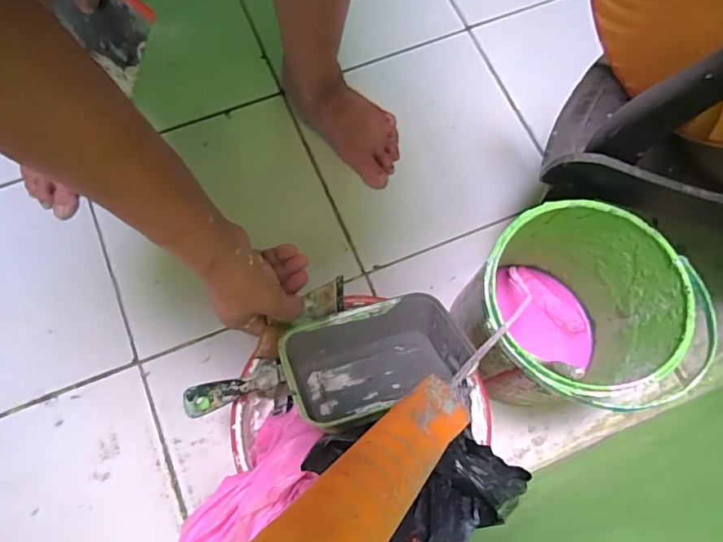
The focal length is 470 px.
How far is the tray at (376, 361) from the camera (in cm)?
46.8
